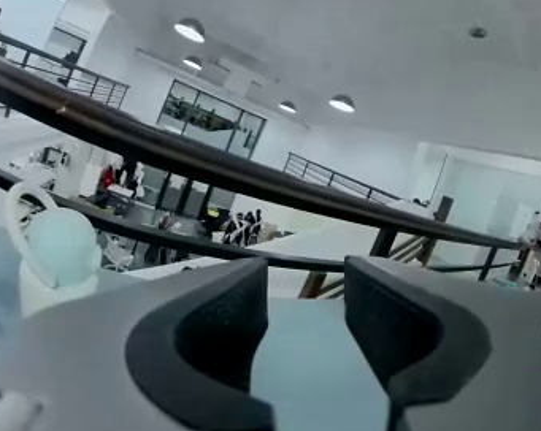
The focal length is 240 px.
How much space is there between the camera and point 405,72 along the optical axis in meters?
3.658

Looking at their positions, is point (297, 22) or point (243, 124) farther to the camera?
point (243, 124)

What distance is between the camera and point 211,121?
20.425 feet

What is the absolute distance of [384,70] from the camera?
3922 mm

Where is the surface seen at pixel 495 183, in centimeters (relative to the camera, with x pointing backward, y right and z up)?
(-381.5, 479.0, 36.5)

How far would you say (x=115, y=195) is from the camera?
268.97 inches

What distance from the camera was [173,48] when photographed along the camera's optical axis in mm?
5012

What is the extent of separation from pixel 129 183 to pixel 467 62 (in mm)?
9124

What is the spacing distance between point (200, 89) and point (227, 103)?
2.727 feet

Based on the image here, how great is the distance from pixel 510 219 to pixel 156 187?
9.757 meters

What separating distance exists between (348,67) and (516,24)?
3.563m

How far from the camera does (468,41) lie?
2.109m

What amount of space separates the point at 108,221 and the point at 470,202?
6072 mm

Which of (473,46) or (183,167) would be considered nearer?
(183,167)

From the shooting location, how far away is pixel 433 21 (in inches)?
82.74

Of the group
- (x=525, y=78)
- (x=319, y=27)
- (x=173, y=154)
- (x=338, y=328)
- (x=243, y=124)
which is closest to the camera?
(x=173, y=154)

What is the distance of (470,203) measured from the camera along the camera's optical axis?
4285mm

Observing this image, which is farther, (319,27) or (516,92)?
(319,27)

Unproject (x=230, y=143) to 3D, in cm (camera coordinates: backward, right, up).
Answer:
(-662.9, -117.2, 200.6)

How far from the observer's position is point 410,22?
2.377 metres

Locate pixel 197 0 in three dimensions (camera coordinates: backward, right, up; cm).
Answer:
(-358.7, -173.1, 422.2)

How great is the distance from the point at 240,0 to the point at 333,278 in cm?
503.0

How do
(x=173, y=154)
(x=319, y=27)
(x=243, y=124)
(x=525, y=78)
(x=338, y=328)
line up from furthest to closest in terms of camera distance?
(x=243, y=124) → (x=319, y=27) → (x=525, y=78) → (x=338, y=328) → (x=173, y=154)
